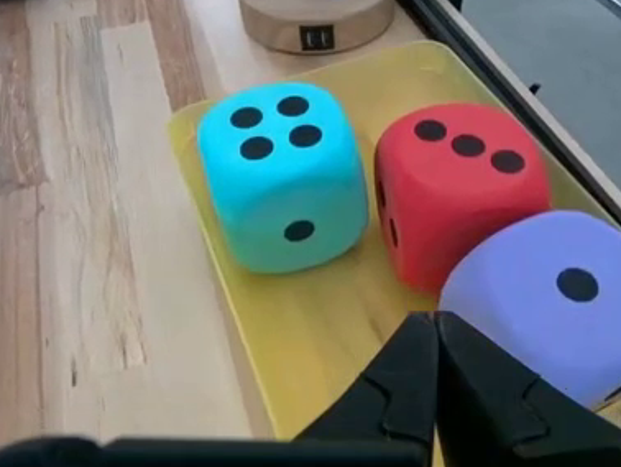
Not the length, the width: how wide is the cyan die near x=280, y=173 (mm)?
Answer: It's about 82 mm across.
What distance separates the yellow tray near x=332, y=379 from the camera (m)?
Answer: Close to 0.283 m.
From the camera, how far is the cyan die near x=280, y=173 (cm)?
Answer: 26.3 cm or so.
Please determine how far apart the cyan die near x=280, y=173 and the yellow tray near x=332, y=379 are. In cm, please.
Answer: Straight line: 11.1 cm.
